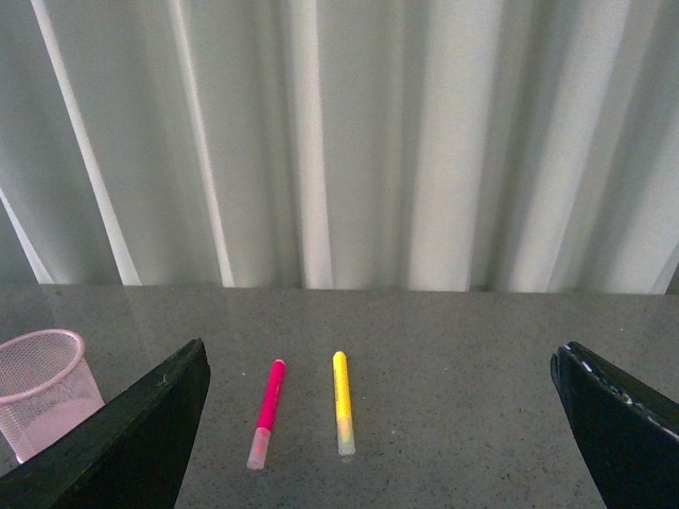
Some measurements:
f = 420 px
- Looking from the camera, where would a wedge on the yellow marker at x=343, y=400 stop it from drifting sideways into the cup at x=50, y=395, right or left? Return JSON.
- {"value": "left"}
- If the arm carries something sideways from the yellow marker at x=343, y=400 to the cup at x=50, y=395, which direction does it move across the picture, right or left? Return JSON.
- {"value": "left"}
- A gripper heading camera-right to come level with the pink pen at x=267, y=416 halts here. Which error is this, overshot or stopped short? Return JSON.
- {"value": "overshot"}
